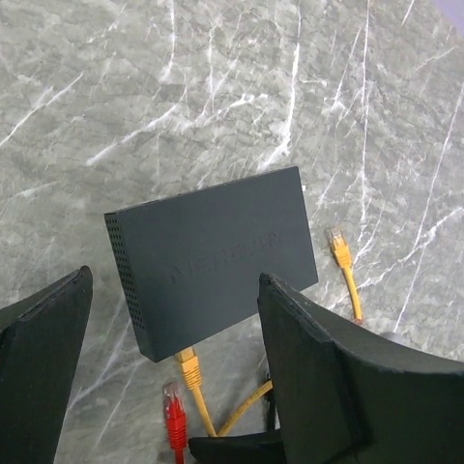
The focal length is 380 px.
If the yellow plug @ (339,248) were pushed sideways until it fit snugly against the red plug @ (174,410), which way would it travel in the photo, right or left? Left.
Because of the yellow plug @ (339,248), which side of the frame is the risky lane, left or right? Right.
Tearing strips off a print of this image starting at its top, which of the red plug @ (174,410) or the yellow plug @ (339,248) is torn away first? The yellow plug.
